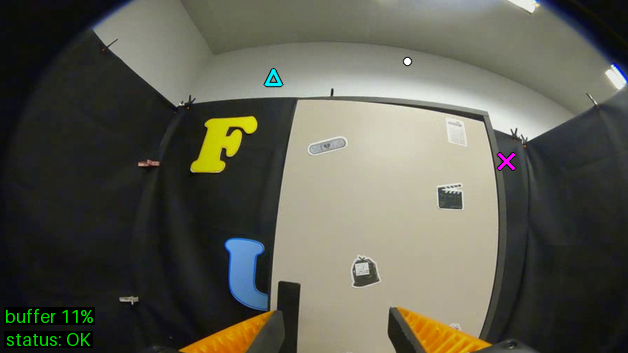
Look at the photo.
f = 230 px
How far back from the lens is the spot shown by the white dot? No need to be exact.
About 45 in.
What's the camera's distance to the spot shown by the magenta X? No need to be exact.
About 33 in.
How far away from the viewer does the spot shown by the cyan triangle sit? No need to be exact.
About 44 in.
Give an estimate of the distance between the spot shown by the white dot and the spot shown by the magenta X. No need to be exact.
About 33 in.
